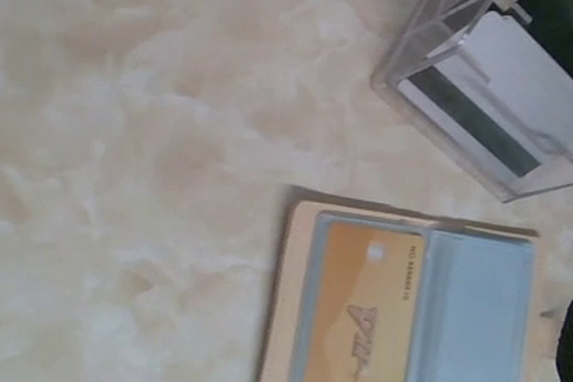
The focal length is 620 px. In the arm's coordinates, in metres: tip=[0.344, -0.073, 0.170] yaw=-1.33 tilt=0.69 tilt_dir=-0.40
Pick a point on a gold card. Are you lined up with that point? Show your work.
Gold card: at (371, 267)
Spot straight below the gripper: (78, 221)
Gap right in the picture: about 0.129 m
Gap up in the picture: about -0.025 m
Picture right, in the arm's axes = (cos(yaw), sin(yaw)) = (cos(-1.33), sin(-1.33)) = (0.238, -0.971)
Picture up, in the arm's axes = (-sin(yaw), cos(yaw)) = (0.971, 0.238)
Move = gap right * picture right + gap up * picture up = 0.129 * (0.238, -0.971) + (-0.025) * (0.971, 0.238) = (0.006, -0.131) m
Goal = tip + move = (0.344, -0.073) + (0.006, -0.131) = (0.350, -0.204) m
Length of the move = sqrt(0.006^2 + (-0.131)^2) = 0.131 m
Lined up (within 0.02 m)? 0.131 >= 0.02, so no
